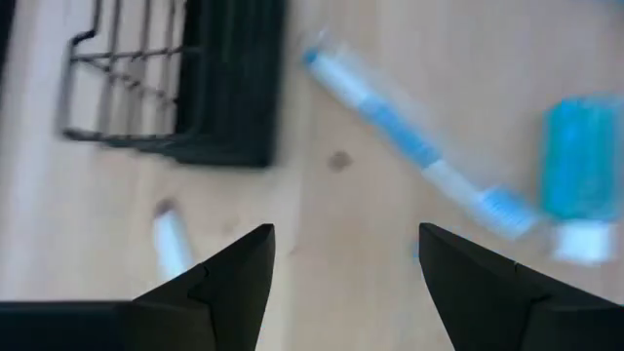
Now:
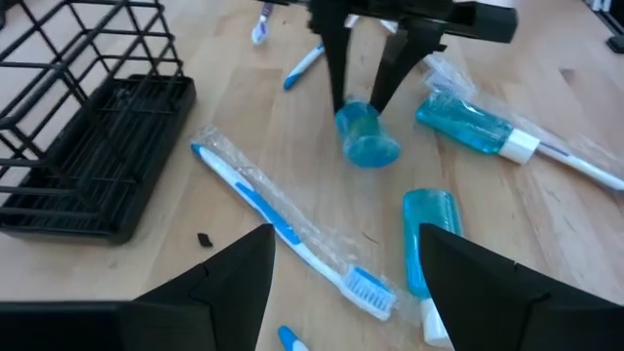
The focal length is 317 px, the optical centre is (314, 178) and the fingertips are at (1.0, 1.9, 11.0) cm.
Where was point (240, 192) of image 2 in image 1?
[365, 113]
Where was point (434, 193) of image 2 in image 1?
[592, 106]
